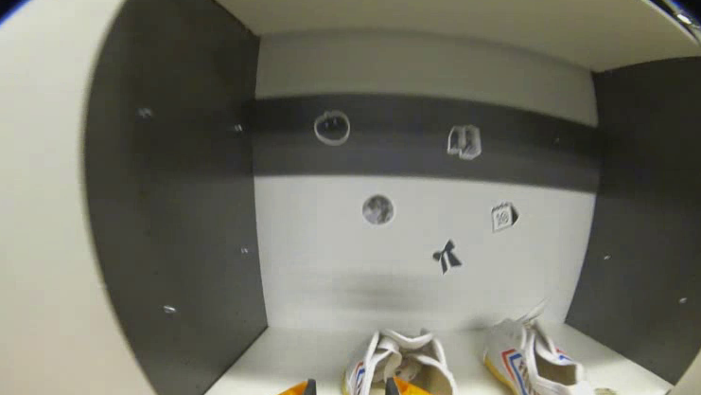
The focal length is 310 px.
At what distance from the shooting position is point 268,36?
12.48 inches

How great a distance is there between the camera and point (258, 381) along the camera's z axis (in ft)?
0.79

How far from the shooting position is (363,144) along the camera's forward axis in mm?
343

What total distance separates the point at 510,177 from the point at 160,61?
374mm

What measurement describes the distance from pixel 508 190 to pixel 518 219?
0.04m

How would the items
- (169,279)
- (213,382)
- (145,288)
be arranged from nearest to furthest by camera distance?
1. (145,288)
2. (169,279)
3. (213,382)

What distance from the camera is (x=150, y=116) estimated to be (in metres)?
0.16

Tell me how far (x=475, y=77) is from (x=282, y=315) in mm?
441

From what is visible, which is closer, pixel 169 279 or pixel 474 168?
pixel 169 279

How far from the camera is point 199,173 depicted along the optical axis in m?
0.23

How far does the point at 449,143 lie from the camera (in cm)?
33.2

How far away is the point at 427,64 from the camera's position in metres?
0.31

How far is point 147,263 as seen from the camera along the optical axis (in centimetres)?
15.3

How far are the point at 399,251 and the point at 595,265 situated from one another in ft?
0.94

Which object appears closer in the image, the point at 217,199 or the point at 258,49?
the point at 217,199

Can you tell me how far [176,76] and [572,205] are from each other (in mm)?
462

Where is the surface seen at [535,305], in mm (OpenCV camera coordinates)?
(276, 167, 358)

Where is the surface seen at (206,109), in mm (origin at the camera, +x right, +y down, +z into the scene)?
(-125, -94, 237)

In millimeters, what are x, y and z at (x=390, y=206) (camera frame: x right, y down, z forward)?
(47, 11, 354)

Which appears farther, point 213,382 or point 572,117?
point 572,117

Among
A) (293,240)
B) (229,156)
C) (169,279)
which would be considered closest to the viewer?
(169,279)

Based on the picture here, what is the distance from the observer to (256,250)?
1.219 ft

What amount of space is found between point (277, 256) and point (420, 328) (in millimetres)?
230
